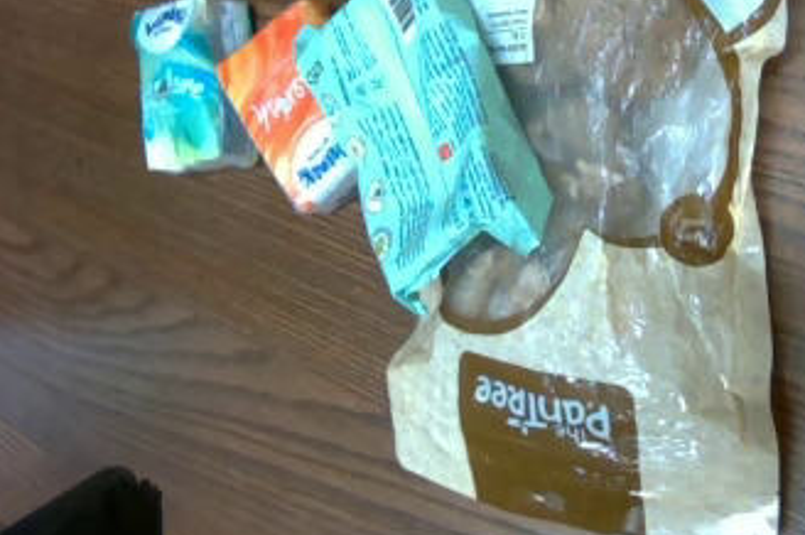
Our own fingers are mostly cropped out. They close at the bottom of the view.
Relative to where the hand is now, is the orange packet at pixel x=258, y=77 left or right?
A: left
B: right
A
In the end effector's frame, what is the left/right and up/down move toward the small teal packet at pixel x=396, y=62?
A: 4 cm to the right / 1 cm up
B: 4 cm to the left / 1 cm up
B
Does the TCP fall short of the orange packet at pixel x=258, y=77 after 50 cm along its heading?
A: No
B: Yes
A
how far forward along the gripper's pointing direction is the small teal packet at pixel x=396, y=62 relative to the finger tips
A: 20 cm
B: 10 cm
A
